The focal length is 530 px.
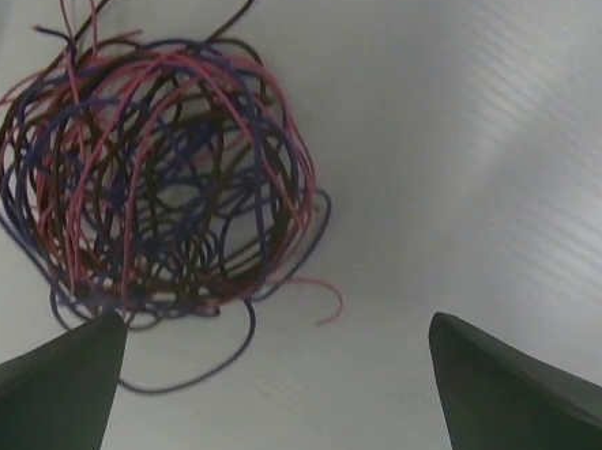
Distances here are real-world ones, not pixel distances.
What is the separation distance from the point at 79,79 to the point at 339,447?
177 millimetres

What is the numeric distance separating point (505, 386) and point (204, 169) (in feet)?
0.426

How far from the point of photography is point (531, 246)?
0.190 m

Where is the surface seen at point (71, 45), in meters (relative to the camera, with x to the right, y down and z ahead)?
(-0.089, -0.070, 0.207)

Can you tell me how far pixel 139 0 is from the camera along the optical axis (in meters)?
0.205

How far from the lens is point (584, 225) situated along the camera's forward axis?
0.607ft

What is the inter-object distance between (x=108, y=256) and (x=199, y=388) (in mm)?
87

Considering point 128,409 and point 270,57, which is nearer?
point 270,57

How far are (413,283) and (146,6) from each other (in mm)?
146

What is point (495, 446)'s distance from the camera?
0.105 metres

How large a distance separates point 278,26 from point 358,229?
0.079m

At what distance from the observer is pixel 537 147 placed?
7.28 inches

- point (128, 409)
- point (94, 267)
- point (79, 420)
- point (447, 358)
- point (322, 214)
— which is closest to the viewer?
point (79, 420)

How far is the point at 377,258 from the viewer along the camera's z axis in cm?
20.3

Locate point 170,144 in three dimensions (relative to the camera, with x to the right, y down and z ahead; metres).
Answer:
(-0.044, -0.027, 0.182)

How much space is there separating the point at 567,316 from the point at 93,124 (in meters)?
0.177

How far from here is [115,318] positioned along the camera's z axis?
0.465 feet

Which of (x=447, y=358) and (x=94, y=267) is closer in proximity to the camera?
(x=447, y=358)

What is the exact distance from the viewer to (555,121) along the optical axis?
183 millimetres

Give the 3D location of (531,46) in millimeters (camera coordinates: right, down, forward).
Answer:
(76, -58, 181)

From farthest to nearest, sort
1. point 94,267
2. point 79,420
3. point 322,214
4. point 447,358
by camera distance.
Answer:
point 322,214 → point 94,267 → point 447,358 → point 79,420

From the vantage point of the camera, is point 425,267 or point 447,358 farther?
point 425,267

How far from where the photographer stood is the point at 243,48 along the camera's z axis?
0.200 meters
